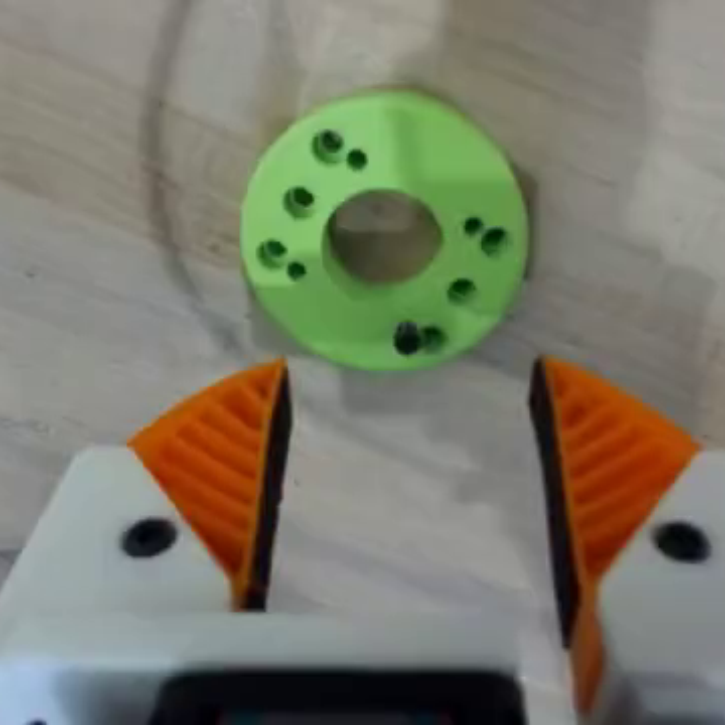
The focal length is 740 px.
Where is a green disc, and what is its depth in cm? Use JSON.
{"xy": [381, 141], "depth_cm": 21.5}
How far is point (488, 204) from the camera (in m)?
0.223
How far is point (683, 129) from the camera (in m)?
0.230
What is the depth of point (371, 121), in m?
0.212
